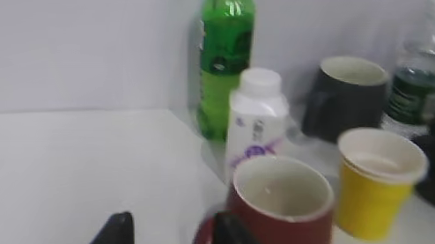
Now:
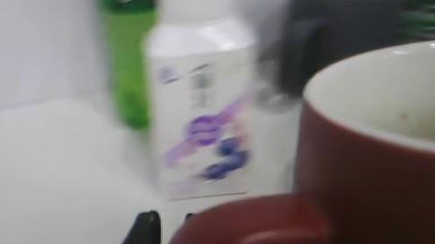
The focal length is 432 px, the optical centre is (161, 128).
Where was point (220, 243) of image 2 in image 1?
on the gripper
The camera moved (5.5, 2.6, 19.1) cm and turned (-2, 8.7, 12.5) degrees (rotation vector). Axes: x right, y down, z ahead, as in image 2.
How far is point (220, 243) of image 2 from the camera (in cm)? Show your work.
Same point in image 1: it moves with the camera, so can't triangulate
Depth: about 7.7 cm
